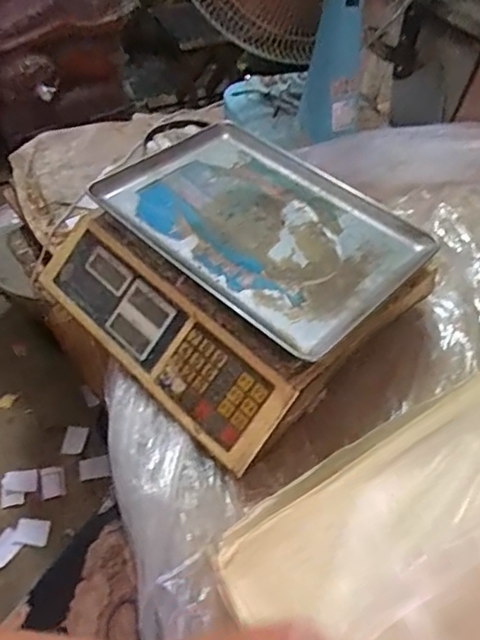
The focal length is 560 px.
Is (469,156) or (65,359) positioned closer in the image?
(469,156)

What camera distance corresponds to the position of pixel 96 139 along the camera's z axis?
89.8cm

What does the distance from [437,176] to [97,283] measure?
1.761ft

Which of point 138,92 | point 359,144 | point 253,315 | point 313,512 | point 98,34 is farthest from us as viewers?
point 138,92

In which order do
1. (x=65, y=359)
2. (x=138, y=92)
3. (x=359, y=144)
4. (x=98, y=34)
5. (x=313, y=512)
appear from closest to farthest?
(x=313, y=512) < (x=359, y=144) < (x=65, y=359) < (x=98, y=34) < (x=138, y=92)

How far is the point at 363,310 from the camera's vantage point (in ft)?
1.760

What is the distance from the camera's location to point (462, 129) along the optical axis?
81.1cm

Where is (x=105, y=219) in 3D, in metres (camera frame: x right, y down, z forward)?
(-0.152, -0.115, 0.632)

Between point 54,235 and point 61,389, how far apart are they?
17.68 inches

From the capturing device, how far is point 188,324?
56.9 centimetres

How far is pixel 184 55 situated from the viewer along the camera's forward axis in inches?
67.20

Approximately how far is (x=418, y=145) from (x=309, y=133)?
163mm

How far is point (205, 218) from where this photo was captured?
2.062 feet

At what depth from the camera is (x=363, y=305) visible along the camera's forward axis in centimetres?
54.5

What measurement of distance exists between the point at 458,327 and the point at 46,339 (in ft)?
2.803

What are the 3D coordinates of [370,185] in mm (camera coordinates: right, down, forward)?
(199, -205, 846)

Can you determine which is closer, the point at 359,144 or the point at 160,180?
the point at 160,180

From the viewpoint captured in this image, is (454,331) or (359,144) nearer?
(454,331)

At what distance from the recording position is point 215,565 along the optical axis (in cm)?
47.2

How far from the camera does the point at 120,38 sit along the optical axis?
1614 millimetres

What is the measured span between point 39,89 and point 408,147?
1105mm

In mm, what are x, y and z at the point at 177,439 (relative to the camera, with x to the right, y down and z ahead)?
(-60, 113, 549)

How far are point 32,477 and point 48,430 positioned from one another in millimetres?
95
